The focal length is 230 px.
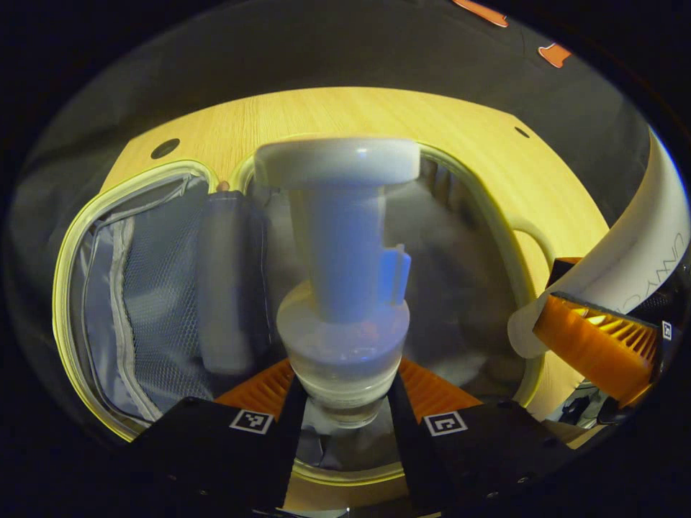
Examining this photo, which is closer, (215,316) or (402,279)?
(402,279)

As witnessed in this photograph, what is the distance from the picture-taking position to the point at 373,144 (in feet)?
0.147

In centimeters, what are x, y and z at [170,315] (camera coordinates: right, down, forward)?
(-15.4, 5.6, 15.2)

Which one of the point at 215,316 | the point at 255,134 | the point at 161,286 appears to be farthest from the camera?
the point at 255,134

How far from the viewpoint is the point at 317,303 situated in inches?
3.00

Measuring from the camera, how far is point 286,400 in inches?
3.17

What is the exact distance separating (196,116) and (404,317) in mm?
538

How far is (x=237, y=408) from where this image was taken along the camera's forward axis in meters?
0.065

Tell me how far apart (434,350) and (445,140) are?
15.43 inches

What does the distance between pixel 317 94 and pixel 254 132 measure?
0.184m

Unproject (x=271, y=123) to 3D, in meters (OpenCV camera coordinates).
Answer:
(-0.127, -0.264, 0.313)

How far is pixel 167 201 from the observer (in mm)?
189

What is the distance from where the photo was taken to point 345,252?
0.203 feet

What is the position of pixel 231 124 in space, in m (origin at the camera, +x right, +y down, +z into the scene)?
(-0.204, -0.274, 0.303)

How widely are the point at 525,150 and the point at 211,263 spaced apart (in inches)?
26.38

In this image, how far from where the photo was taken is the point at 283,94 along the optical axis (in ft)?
1.125

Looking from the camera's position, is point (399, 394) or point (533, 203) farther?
point (533, 203)

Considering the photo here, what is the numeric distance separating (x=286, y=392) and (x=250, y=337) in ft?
0.157

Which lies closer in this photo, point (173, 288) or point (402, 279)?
point (402, 279)

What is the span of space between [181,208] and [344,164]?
22.4 centimetres

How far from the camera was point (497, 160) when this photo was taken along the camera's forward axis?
0.337 meters

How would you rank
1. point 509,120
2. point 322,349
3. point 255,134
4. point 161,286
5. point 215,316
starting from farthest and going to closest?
point 509,120, point 255,134, point 161,286, point 215,316, point 322,349

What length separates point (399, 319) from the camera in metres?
0.080
